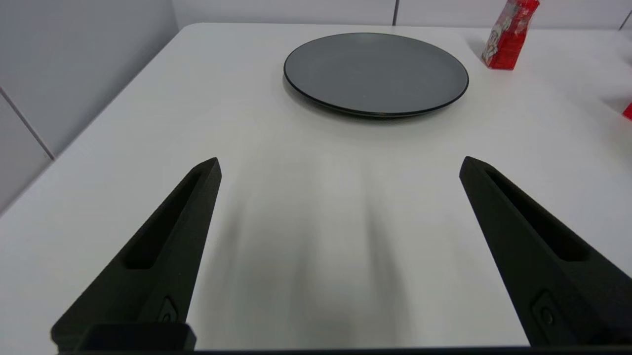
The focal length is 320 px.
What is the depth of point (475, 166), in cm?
11.4
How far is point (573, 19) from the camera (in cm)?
55.7
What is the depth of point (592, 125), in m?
0.344
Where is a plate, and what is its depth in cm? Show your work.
Pixel: (375, 73)
Edge pixels: (283, 66), (468, 84)
Span in pixels = sqrt((468 - 283)**2 + (84 - 66)**2) = 186 px
True span ~ 22.4 cm
Distance = focal length * true span / span in pixels = 320 * 22.4 / 186 = 38.5 cm
